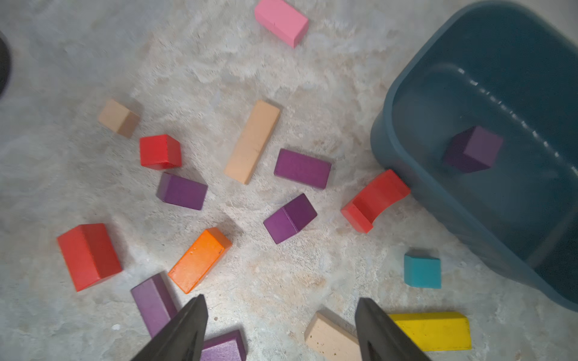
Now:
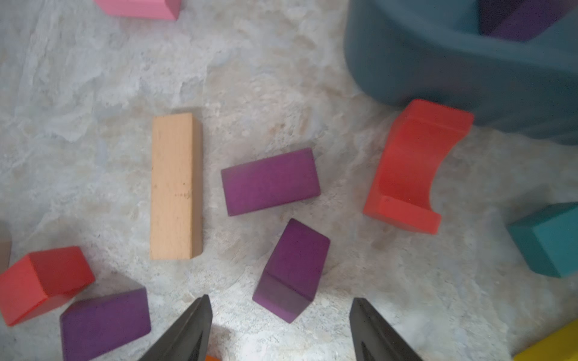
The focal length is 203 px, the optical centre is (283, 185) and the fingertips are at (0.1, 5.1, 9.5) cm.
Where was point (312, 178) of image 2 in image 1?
[324, 179]
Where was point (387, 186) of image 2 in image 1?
[359, 204]
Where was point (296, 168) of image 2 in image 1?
[318, 169]
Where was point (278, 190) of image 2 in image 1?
[304, 175]
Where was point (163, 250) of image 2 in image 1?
[231, 171]
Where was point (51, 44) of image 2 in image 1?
[214, 16]
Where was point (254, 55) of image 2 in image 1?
[326, 95]
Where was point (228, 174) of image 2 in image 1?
[283, 152]
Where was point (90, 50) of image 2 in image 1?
[235, 34]
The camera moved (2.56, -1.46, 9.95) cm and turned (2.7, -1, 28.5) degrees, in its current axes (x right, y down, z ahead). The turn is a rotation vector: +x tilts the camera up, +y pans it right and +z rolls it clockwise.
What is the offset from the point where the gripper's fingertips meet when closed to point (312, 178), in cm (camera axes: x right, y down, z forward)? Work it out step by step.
Match in image 1: (324, 179)
Lens distortion: small
With the camera's turn undone = (324, 179) rotated by (-2.7, 1, -28.5) degrees = (322, 168)
Disparity in x = 322 - 312 = 10 px
Pixels from centre = 322 - 283 = 39 px
Depth = (focal length * move right - pixels from centre * move ahead) / disparity = (203 * 2.56 - 39 * 9.95) / 10 = (519.68 - 388.05) / 10 = 131.63 / 10 = 13.2 cm
Right of the camera = (x - centre x) * depth / focal length = (312 - 283) * 13.2 / 203 = 1.9 cm
Down from the camera = (y - centre y) * depth / focal length = (178 - 185) * 13.2 / 203 = -0.5 cm
Offset = (right, down, depth) - fingertips = (1.9, -0.5, 13.2) - (0.1, 5.1, 9.5) = (1.8, -5.6, 3.7) cm
Between the fingers? no
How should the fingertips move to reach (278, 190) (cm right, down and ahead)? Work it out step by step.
Match in image 1: (304, 175)
Lens distortion: small, but non-square pixels can throw off triangulation
Depth ~ 12.5 cm
Right of the camera = (x - centre x) * depth / focal length = (278 - 283) * 12.5 / 203 = -0.3 cm
Down from the camera = (y - centre y) * depth / focal length = (190 - 185) * 12.5 / 203 = 0.3 cm
Offset = (right, down, depth) - fingertips = (-0.3, 0.3, 12.5) - (0.1, 5.1, 9.5) = (-0.4, -4.8, 3.0) cm
Between the fingers? no
